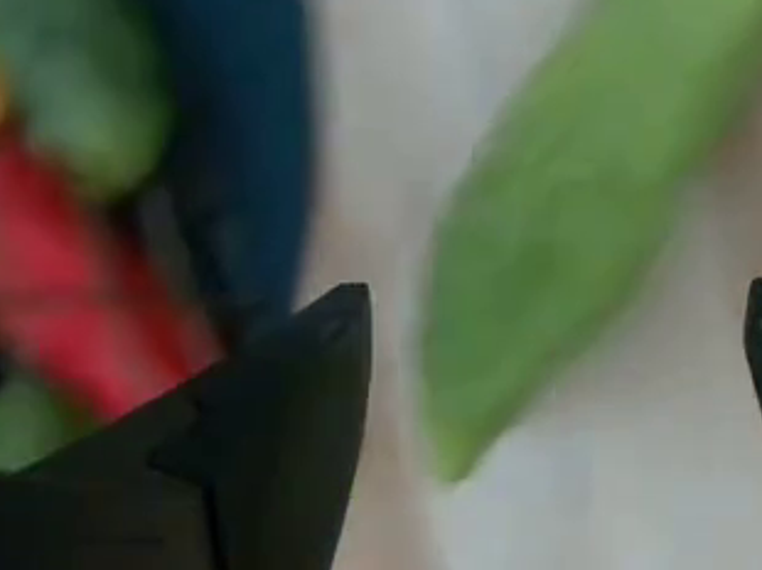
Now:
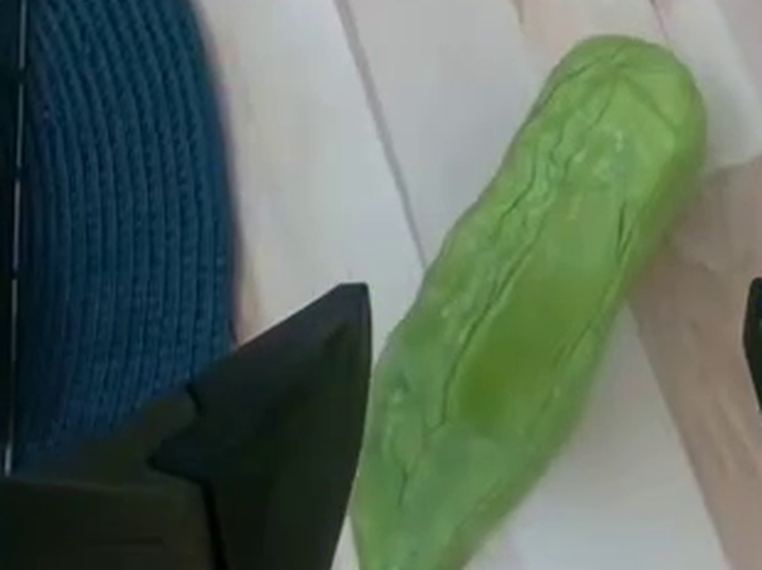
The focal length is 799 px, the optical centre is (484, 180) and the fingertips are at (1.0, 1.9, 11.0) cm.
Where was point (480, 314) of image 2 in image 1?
[544, 166]
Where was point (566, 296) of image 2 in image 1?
[632, 151]
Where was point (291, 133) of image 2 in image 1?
out of view
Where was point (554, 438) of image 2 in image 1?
[615, 293]
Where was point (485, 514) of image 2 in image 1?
[547, 360]
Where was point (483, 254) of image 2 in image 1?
[547, 111]
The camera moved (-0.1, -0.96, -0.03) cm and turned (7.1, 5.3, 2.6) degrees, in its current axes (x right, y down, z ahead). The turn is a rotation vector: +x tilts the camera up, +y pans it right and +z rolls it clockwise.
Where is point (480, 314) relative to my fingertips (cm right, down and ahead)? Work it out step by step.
Match in image 1: (544, 166)
Lens distortion: small
With the camera's turn undone = (544, 166) rotated by (-7.1, -5.3, -2.6) degrees = (472, 264)
Shift in y = 264 - 314 = -50 px
Pixels from centre = 264 - 180 = 84 px
Depth = (focal length · move down - pixels from centre · move ahead) / shift = (799 · (-0.96) - 84 · (-0.03)) / (-50) = (-767.04 - (-2.52)) / (-50) = -764.52 / (-50) = 15.3 cm
Right of the camera = (x - centre x) · depth / focal length = (480 - 484) · 15.3 / 799 = -0.1 cm
Down from the camera = (y - centre y) · depth / focal length = (314 - 180) · 15.3 / 799 = 2.6 cm
From the fingertips = (right, down, depth) - fingertips = (-0.1, 2.6, 15.3) - (1.0, 1.9, 11.0) = (-1.1, 0.7, 4.3) cm
Between the fingers? no
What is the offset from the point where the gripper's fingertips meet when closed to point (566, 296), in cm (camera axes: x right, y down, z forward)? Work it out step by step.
Match in image 1: (632, 151)
Lens distortion: small
With the camera's turn undone = (632, 151) rotated by (-7.1, -5.3, -2.6) degrees = (558, 245)
Shift in y = 245 - 296 = -51 px
Pixels from centre = 245 - 180 = 65 px
Depth = (focal length · move down - pixels from centre · move ahead) / shift = (799 · (-0.96) - 65 · (-0.03)) / (-51) = (-767.04 - (-1.95)) / (-51) = -765.09 / (-51) = 15.0 cm
Right of the camera = (x - centre x) · depth / focal length = (566 - 484) · 15.0 / 799 = 1.5 cm
Down from the camera = (y - centre y) · depth / focal length = (296 - 180) · 15.0 / 799 = 2.2 cm
From the fingertips = (right, down, depth) - fingertips = (1.5, 2.2, 15.0) - (1.0, 1.9, 11.0) = (0.5, 0.3, 4.0) cm
Between the fingers? no
